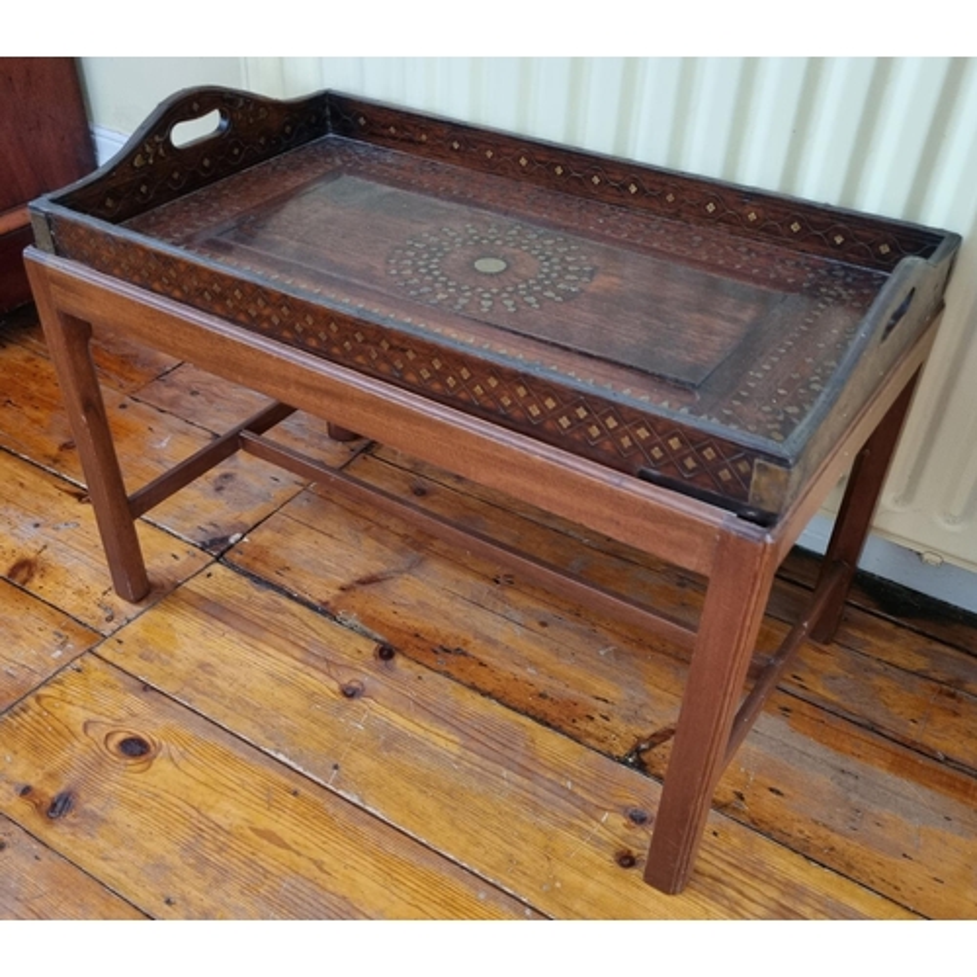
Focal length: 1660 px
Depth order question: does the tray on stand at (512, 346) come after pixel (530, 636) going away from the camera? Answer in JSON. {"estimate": false}
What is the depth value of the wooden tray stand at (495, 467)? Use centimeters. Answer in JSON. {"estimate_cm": 127.3}
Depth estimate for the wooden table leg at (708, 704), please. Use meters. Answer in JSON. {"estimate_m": 1.267}
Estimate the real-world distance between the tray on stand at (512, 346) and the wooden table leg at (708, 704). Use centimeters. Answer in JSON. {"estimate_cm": 32.7}
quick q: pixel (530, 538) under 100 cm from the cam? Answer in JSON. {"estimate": false}
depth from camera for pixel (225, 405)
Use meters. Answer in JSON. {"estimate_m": 1.997}
